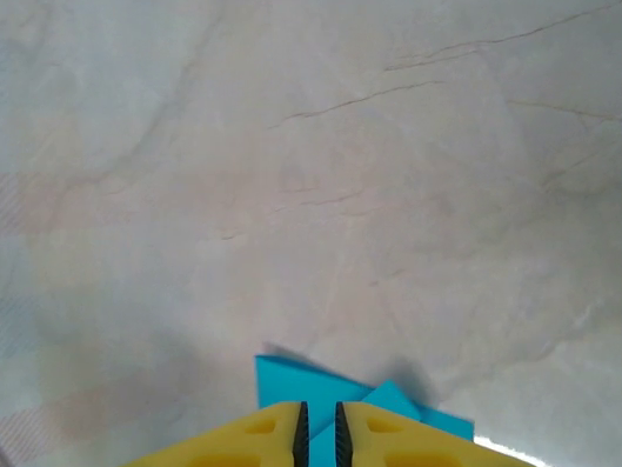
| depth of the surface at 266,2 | 0.18 metres |
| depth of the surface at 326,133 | 0.16 metres |
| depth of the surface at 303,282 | 0.18 metres |
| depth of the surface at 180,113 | 0.22 metres |
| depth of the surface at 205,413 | 0.24 metres |
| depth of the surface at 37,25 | 0.33 metres |
